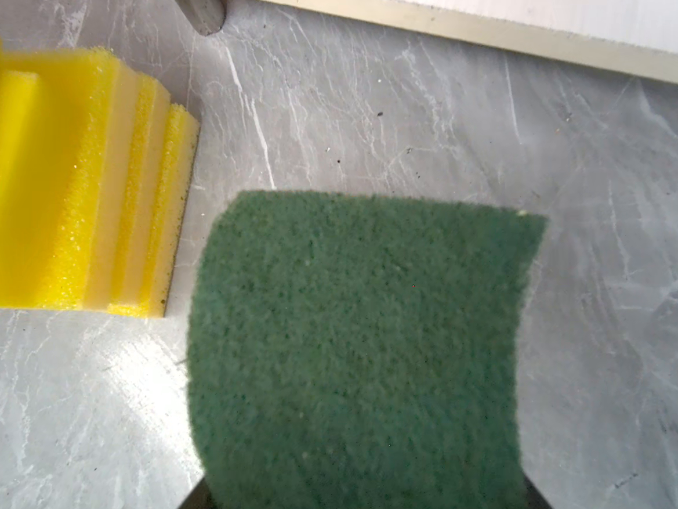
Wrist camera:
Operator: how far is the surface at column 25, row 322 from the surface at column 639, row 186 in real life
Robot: Approx. 14.5 inches.
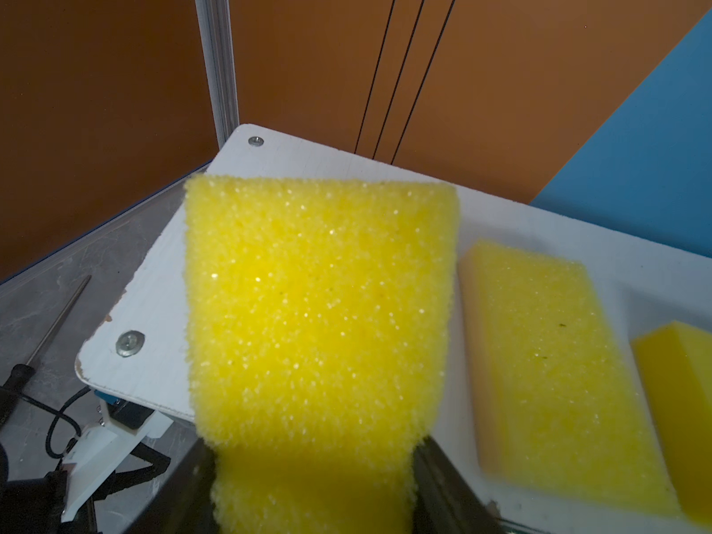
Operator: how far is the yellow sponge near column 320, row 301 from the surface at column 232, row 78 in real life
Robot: Approx. 28.0 inches.
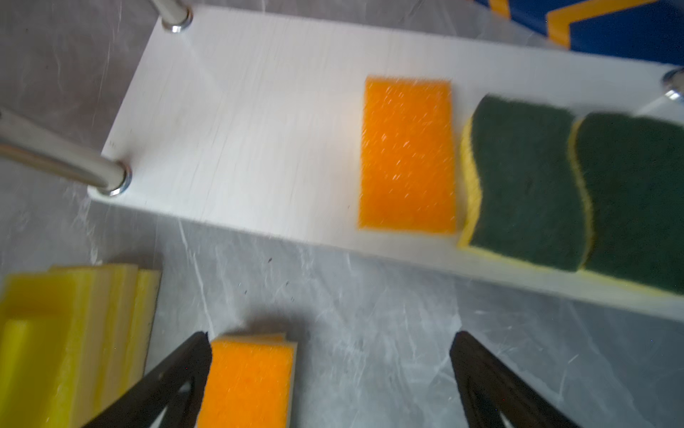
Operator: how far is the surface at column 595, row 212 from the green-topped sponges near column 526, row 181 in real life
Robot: Approx. 1.8 inches.
